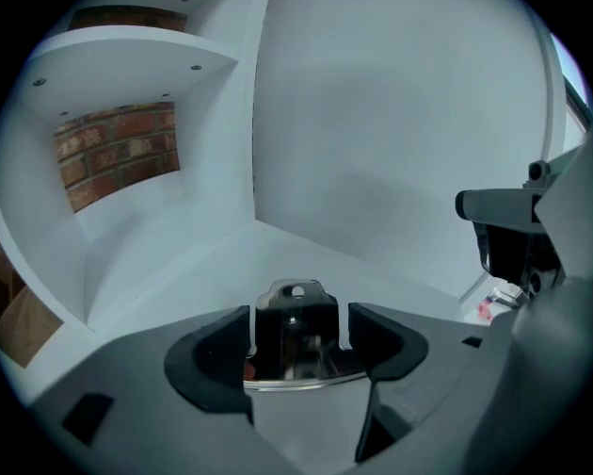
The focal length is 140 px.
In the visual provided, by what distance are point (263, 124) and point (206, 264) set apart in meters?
0.546

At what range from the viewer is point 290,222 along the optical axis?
0.617 meters

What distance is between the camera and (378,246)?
46.7 cm

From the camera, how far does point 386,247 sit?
0.453 m

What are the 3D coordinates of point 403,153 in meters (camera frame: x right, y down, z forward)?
(0.291, -0.232, 0.299)

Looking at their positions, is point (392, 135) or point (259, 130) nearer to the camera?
point (392, 135)

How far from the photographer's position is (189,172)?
0.252m

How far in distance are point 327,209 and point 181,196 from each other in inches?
17.61

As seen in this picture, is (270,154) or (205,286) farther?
(270,154)

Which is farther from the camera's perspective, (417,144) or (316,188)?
(316,188)

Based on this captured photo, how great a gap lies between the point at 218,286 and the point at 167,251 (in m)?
0.104

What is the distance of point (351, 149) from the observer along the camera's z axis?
14.38 inches

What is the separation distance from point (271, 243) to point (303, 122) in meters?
0.427

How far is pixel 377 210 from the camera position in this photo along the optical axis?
1.358 ft

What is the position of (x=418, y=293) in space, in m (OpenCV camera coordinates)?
(0.154, 0.071, 0.140)

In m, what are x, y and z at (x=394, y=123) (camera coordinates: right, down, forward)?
(0.261, -0.305, 0.272)

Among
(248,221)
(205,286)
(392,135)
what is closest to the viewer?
(205,286)

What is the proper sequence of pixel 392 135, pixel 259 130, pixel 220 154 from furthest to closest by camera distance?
pixel 259 130 → pixel 392 135 → pixel 220 154

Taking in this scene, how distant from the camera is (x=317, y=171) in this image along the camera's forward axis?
450 millimetres

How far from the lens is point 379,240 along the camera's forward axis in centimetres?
45.6

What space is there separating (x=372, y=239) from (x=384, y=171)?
0.232m

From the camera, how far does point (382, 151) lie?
326 millimetres

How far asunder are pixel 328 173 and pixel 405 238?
1.107 ft
